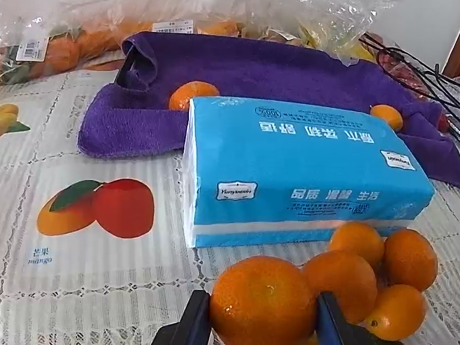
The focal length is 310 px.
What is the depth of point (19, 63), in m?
0.241
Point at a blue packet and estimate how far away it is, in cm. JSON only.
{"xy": [269, 170], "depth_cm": 15.5}
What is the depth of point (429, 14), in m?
0.511
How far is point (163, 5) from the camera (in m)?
0.309
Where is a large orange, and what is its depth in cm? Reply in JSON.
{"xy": [263, 305], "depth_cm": 10.3}
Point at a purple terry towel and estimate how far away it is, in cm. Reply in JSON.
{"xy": [127, 121], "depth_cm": 20.0}
